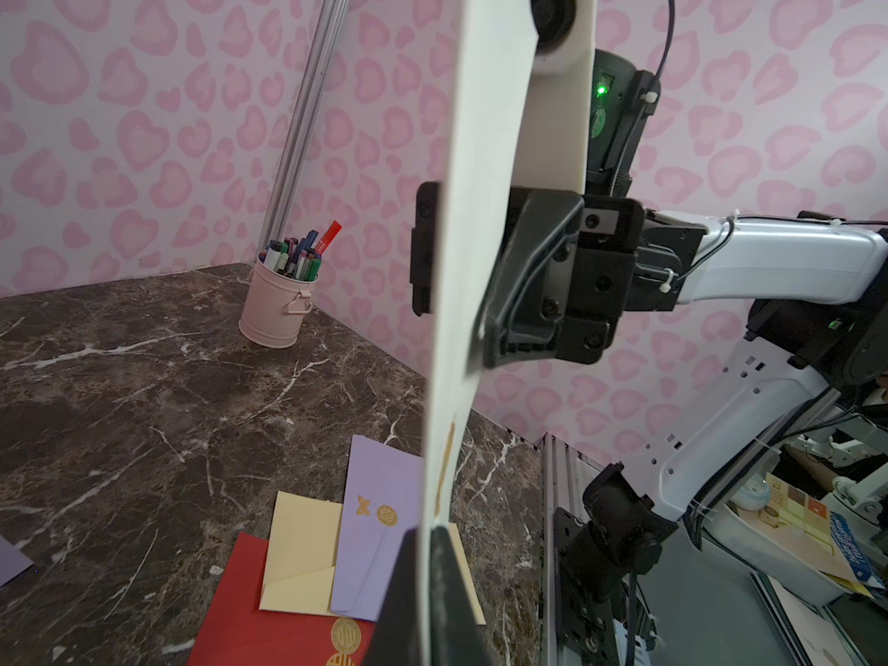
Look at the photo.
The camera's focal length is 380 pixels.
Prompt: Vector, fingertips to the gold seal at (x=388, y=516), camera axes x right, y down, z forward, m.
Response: -0.044, 0.145, 0.336

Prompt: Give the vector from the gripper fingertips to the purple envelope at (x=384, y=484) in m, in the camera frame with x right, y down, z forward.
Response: -0.053, 0.124, 0.374

